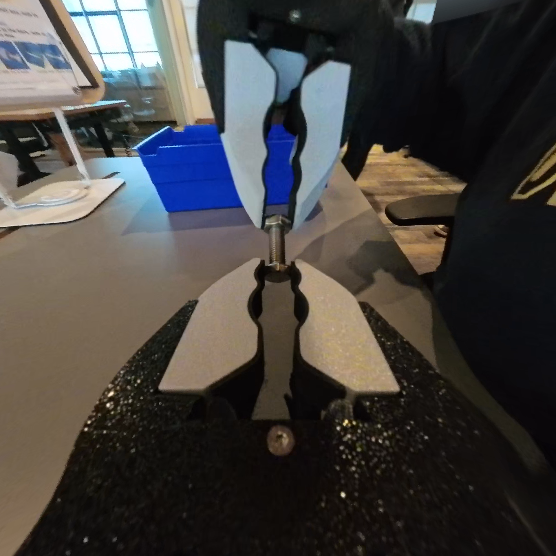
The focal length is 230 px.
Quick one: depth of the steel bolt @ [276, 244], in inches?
approximately 6 inches
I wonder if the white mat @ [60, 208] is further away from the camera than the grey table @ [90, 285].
yes
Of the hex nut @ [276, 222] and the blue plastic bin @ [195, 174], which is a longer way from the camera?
the blue plastic bin
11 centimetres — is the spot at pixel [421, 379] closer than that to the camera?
yes
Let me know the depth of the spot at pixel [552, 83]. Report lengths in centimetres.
approximately 15 centimetres
